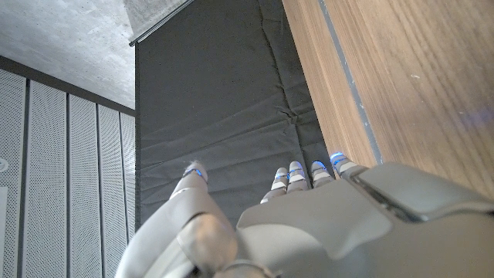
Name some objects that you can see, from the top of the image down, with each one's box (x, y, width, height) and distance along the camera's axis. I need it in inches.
1. black fabric backdrop: [136, 0, 193, 225], 29.5 in
2. brown wooden panel: [283, 0, 93, 166], 13.0 in

